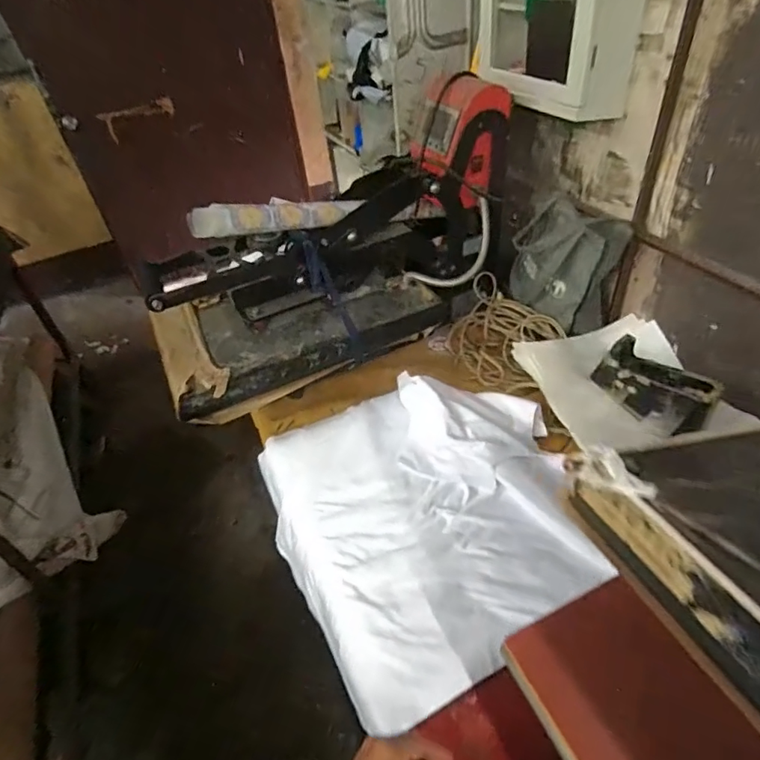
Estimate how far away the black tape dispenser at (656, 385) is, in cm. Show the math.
Endpoints: (600, 361), (706, 419)
Physical size ≈ 21.8 cm
Apparent size = sqrt((706 - 600)^2 + (419 - 361)^2) = 121 px
Focal length ≈ 500 px
Depth = focal length * physical size / apparent size = 500 * 21.8 / 121 = 90.1 cm
